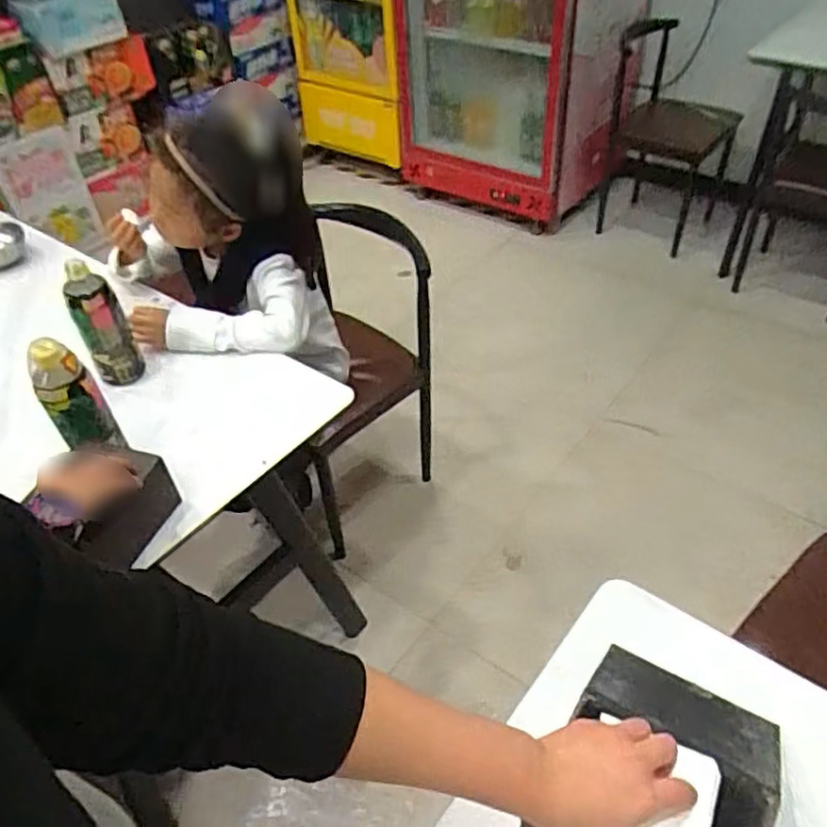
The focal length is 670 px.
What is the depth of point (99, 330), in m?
0.942
